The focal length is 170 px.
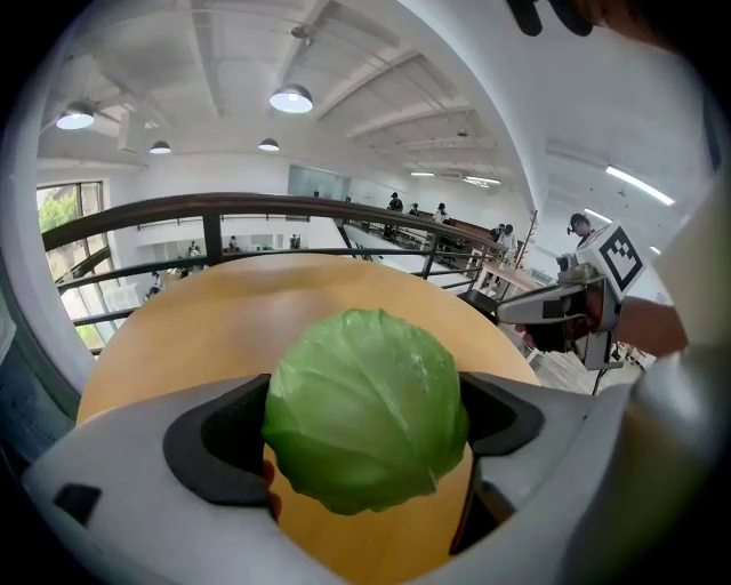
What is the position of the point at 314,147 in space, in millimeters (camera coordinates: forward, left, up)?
(5022, 1782, 5123)

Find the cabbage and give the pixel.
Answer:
(366, 410)

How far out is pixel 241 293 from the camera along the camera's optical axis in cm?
39.0

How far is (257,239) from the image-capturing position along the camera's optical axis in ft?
17.135

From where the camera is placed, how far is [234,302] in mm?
352

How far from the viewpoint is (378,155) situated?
618.3 cm

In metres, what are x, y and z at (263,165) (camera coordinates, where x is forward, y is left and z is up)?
(4.618, 3.455, 4.288)

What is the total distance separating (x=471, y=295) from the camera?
1634mm

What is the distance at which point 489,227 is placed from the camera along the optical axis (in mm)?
5231

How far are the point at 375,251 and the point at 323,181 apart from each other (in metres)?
6.716

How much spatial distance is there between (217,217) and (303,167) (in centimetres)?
674.1

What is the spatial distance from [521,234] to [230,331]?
23.748 feet

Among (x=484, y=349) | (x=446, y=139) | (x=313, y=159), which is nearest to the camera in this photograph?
(x=484, y=349)

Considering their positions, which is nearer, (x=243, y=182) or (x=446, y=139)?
(x=446, y=139)

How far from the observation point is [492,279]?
7.824ft

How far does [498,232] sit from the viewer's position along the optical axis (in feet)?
15.343

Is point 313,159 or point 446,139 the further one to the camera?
point 313,159

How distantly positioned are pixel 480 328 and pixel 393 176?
316.10 inches
